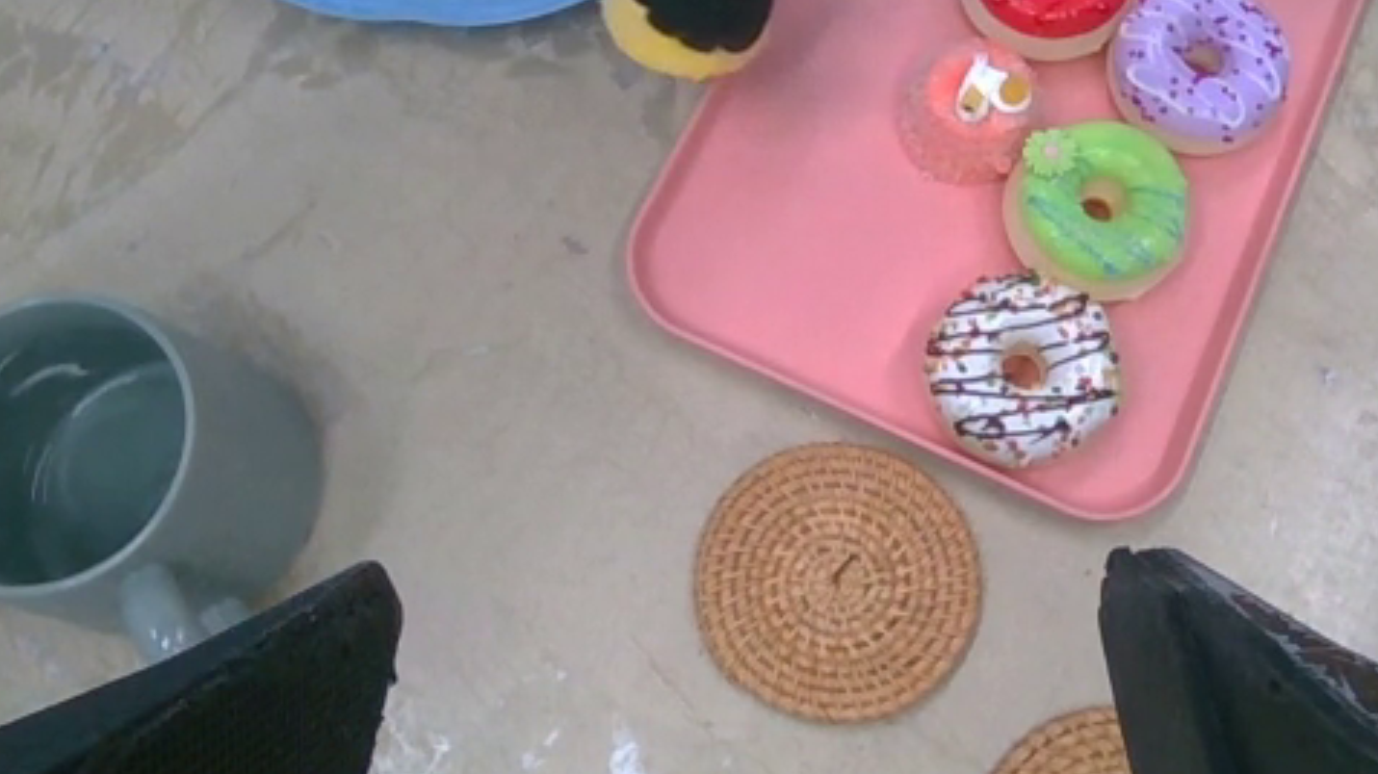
How wide does the green doughnut at (1099, 186) measure?
A. 0.119 m
B. 0.035 m
C. 0.064 m
D. 0.019 m

C

Check whether the pink cupcake at (963, 116) measures more than 0.03 m from side to side.
A. No
B. Yes

B

distance camera the pink tray
A. 0.473 m
B. 0.902 m
C. 0.248 m

A

